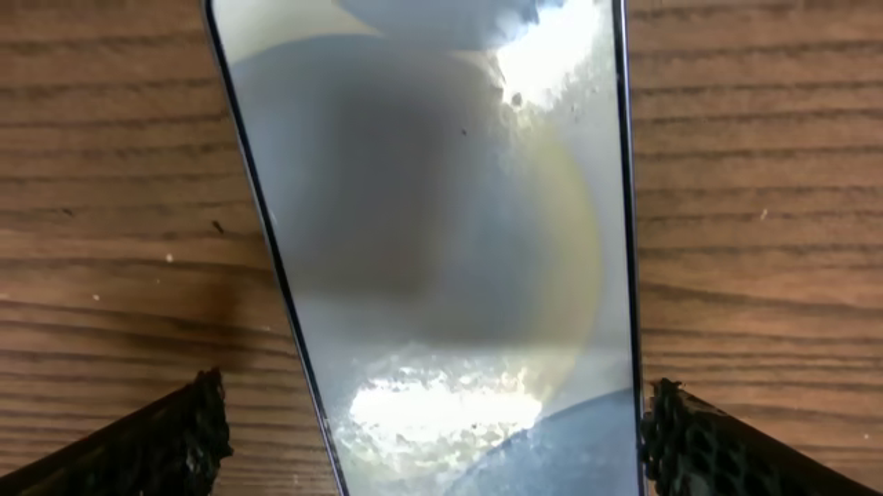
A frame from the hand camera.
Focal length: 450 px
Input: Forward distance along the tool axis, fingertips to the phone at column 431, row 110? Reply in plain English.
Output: Projected onto the approach axis, the distance from the fingertips to the phone at column 431, row 110 comes to 0.9 inches.
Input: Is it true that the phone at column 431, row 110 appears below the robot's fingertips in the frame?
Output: No.
